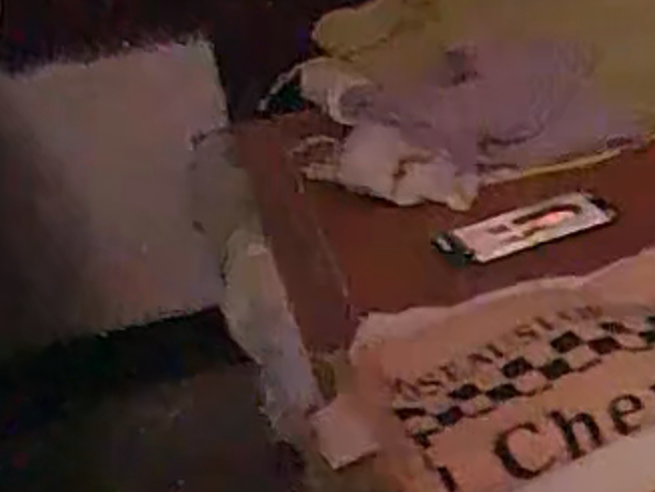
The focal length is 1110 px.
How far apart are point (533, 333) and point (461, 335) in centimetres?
5.1

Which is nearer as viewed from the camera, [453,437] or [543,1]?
[453,437]

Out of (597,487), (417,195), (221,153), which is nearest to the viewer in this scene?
(597,487)

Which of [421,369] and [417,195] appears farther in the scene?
[417,195]

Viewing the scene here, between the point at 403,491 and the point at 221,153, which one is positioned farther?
the point at 221,153

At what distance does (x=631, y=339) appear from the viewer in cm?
70.7

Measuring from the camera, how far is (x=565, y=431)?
0.663 meters

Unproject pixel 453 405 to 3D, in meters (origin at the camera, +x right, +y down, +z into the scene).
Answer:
(0.079, 0.101, 0.697)

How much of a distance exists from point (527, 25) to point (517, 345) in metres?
0.800

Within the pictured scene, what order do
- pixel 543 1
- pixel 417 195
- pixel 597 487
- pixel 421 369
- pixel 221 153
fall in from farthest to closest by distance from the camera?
pixel 543 1, pixel 221 153, pixel 417 195, pixel 421 369, pixel 597 487

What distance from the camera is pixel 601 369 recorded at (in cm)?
69.0

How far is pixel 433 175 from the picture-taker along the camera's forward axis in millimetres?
1099

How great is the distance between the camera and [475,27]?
55.88 inches

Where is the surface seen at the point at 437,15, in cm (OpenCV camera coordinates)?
(14.1, -29.5, 142.2)

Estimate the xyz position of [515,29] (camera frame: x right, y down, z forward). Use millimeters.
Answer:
(242, -280, 1418)

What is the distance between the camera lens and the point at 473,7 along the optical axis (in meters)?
1.398

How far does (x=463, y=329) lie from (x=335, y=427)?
0.366 feet

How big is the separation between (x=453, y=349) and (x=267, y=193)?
1.678ft

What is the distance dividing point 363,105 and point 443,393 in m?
0.577

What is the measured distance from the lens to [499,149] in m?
1.137

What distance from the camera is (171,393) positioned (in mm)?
795

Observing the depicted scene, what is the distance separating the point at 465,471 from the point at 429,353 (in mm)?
105

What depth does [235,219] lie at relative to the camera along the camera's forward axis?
4.120ft
